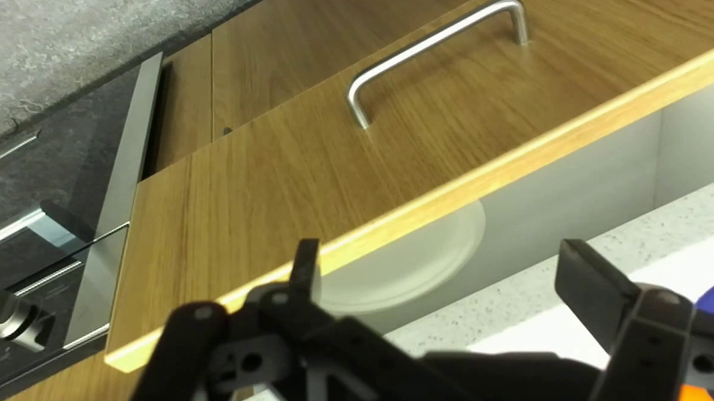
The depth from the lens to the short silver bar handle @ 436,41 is 23.2 cm.
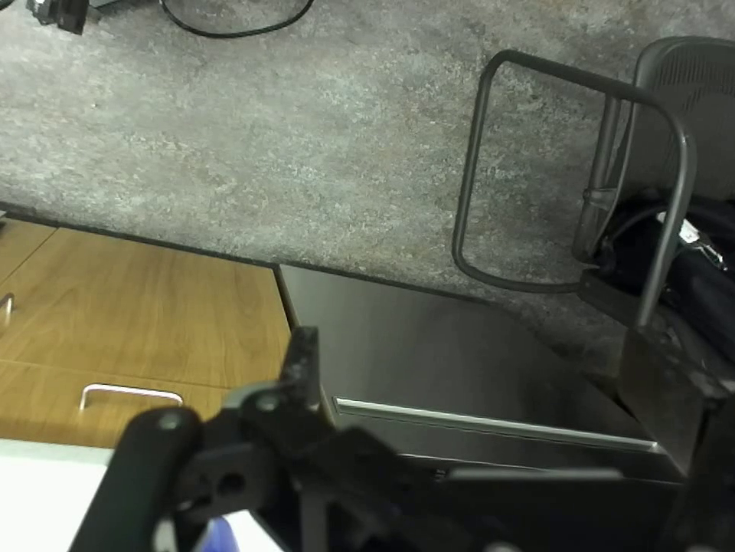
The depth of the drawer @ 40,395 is 61.2 cm.
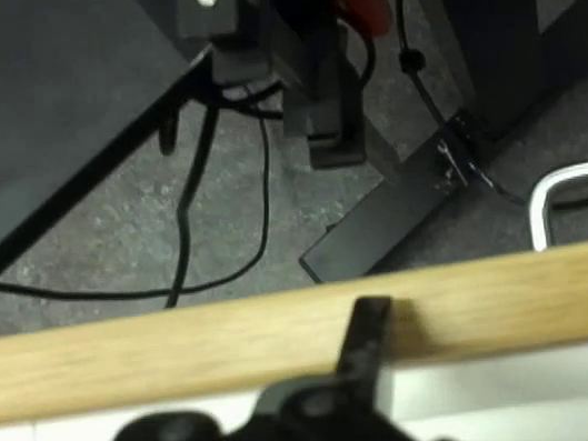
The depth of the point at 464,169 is 93.9 cm.
